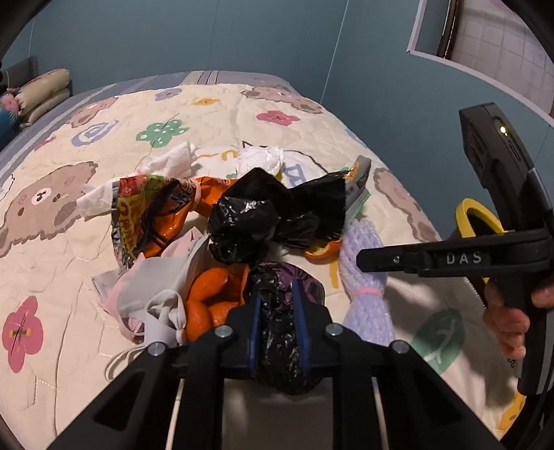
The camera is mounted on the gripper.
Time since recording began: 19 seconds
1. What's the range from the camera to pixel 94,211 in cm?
around 18.0 cm
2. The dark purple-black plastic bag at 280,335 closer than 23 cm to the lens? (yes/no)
yes
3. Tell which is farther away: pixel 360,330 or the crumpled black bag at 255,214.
the crumpled black bag at 255,214
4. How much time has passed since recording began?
19 seconds
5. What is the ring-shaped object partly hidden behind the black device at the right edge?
A yellow ring, like a tape roll
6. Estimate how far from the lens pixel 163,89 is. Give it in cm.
around 49.5 cm
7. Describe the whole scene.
A heap of crumpled plastic, wrappers and white tissue sits on a cream bed cover printed with bears and flowers. Black gripper fingers reach in from the bottom, and a hand holds a black device at the right. A plain blue-grey wall or panel stands behind the bed.
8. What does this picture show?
A pile of crumpled bags, wrappers and tissues lies on a patterned bed, with black gripper fingers in front of it.
